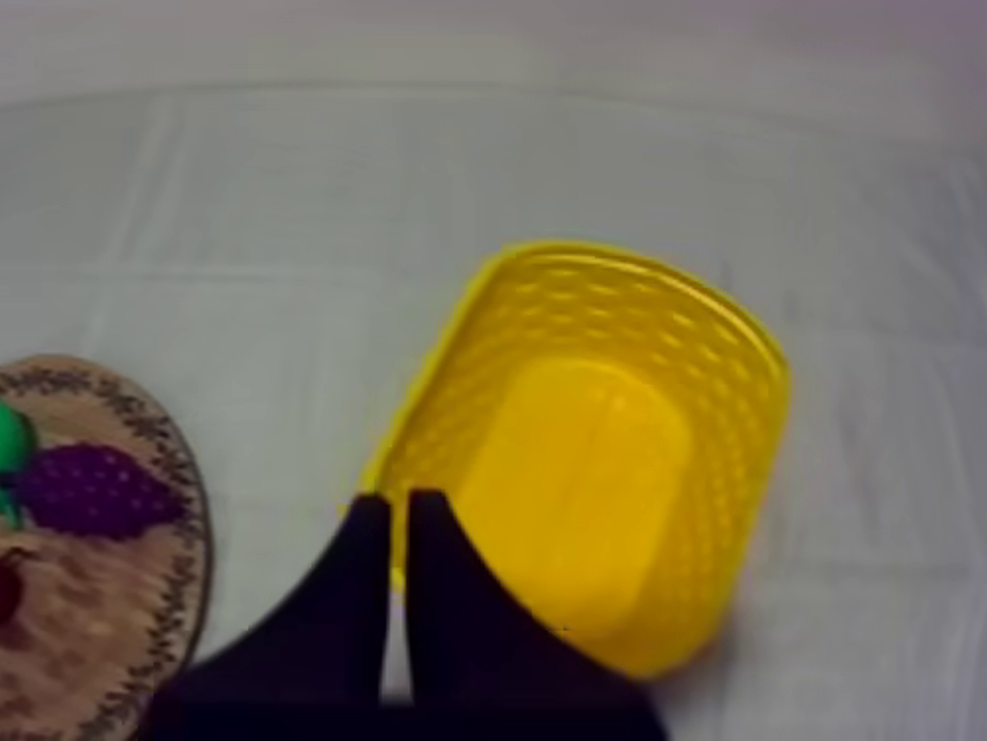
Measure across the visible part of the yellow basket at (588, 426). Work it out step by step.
Physical size ≈ 18.2 cm
Edge pixels: (437, 348), (749, 528)
Size in the image = √((749 − 437)² + (528 − 348)²) = 360 px
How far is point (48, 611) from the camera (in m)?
0.454
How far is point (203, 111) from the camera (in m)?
0.631
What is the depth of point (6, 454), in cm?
46.5
